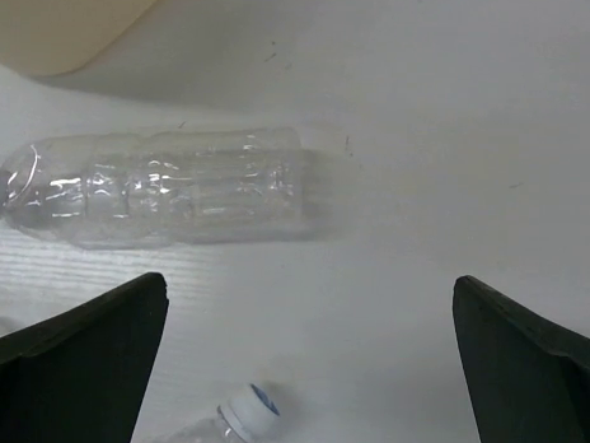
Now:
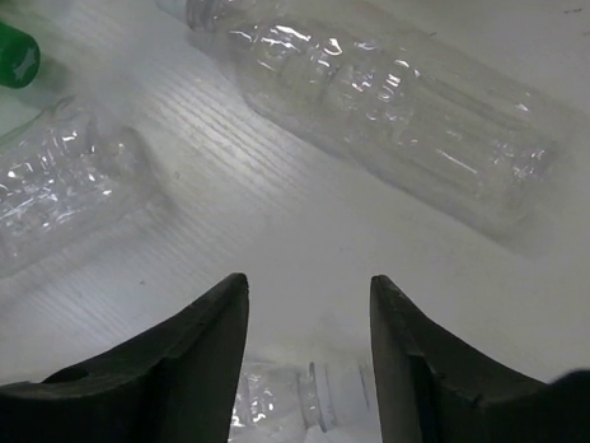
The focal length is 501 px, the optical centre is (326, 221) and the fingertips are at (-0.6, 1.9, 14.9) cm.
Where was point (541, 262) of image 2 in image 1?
[347, 237]
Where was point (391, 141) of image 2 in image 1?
[195, 215]
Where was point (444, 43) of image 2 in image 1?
[185, 131]
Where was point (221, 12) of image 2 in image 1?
[8, 194]
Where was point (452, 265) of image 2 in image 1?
[286, 275]
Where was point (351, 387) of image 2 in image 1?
[254, 406]
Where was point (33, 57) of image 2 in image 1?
out of view
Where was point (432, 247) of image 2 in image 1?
[265, 271]
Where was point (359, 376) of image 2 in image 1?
[256, 395]
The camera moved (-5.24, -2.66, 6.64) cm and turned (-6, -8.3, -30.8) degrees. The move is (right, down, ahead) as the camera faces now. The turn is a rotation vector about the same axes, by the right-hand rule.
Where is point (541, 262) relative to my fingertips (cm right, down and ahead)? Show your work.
Same point in image 1: (347, 237)
Lens distortion: small
Without the rotation = (347, 237) rotated by (6, 8.3, 30.8) degrees = (420, 215)
Disparity in x = 420 - 541 = -121 px
Pixels from centre = 420 - 326 = 94 px
Depth = (focal length · move right - pixels from centre · move ahead) / disparity = (501 · (-5.24) - 94 · 6.64) / (-121) = (-2625.24 - 624.16) / (-121) = -3249.4 / (-121) = 26.9 cm
Right of the camera = (x - centre x) · depth / focal length = (541 - 326) · 26.9 / 501 = 11.5 cm
Down from the camera = (y - centre y) · depth / focal length = (262 - 221) · 26.9 / 501 = 2.2 cm
From the fingertips = (right, down, depth) - fingertips = (11.5, 2.2, 26.9) - (-0.6, 1.9, 14.9) = (12.1, 0.3, 12.0) cm
Between the fingers? no
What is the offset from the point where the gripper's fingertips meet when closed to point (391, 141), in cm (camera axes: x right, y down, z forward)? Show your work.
Same point in image 1: (195, 215)
Lens distortion: small
Without the rotation = (195, 215) rotated by (6, 8.3, 30.8) degrees = (301, 119)
Disparity in x = 301 - 391 = -90 px
Pixels from centre = 301 - 326 = -25 px
Depth = (focal length · move right - pixels from centre · move ahead) / disparity = (501 · (-5.24) - (-25) · 6.64) / (-90) = (-2625.24 - (-166)) / (-90) = -2459.24 / (-90) = 27.3 cm
Right of the camera = (x - centre x) · depth / focal length = (391 - 326) · 27.3 / 501 = 3.5 cm
Down from the camera = (y - centre y) · depth / focal length = (141 - 221) · 27.3 / 501 = -4.4 cm
From the fingertips = (right, down, depth) - fingertips = (3.5, -4.4, 27.3) - (-0.6, 1.9, 14.9) = (4.1, -6.3, 12.4) cm
Between the fingers? no
